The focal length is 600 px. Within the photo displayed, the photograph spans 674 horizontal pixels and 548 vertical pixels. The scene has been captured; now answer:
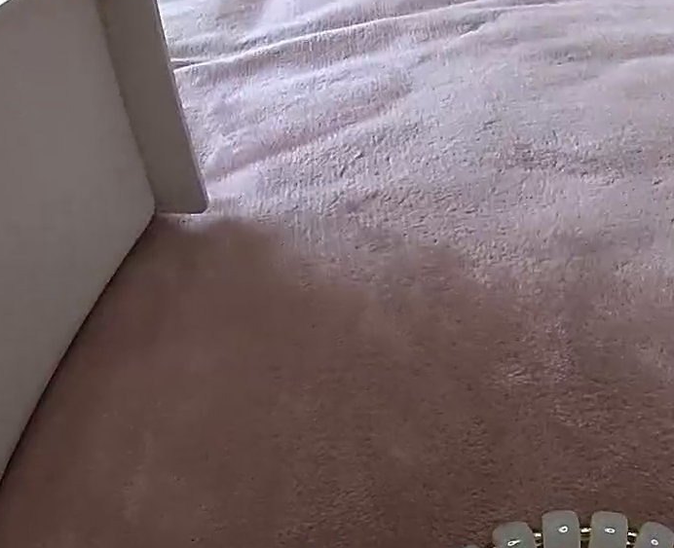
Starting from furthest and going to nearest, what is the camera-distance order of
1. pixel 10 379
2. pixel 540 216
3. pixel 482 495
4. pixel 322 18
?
pixel 322 18 > pixel 540 216 > pixel 10 379 > pixel 482 495

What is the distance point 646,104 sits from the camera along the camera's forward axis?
217 mm

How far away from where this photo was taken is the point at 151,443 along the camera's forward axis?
0.449ft

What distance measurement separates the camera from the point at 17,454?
14.4 cm

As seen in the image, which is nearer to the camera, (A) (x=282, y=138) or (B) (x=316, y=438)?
(B) (x=316, y=438)

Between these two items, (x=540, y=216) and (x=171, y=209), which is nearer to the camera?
(x=540, y=216)

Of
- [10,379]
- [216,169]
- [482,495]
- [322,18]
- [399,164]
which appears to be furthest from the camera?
[322,18]

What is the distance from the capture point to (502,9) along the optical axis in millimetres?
326

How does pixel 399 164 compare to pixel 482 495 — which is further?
pixel 399 164

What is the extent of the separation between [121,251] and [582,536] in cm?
16.0

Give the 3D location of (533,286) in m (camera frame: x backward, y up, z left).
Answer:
(-0.150, -0.002, -0.050)

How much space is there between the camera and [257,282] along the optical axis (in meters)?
0.17

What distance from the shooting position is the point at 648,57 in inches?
9.98

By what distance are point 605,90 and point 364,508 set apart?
0.20 m

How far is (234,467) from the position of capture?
0.417 feet

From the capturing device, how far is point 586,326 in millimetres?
137

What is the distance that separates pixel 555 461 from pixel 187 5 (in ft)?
1.47

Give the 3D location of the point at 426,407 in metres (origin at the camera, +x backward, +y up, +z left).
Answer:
(-0.129, -0.029, -0.020)

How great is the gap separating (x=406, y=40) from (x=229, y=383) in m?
0.22

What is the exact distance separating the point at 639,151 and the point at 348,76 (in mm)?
136

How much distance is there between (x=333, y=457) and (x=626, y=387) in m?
0.07

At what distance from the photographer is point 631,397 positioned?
121 millimetres

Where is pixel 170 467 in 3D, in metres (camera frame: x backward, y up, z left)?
(-0.131, -0.042, 0.040)
